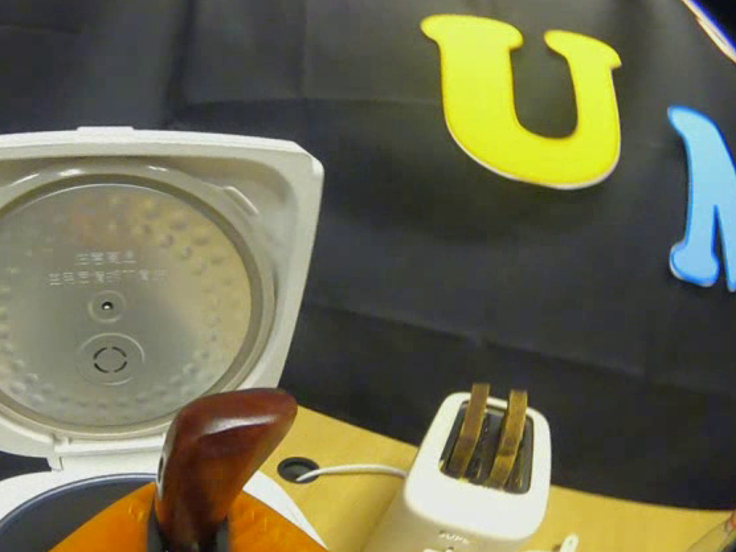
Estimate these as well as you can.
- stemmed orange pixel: no stemmed orange in view
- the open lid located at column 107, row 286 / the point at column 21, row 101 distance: 0.736 m
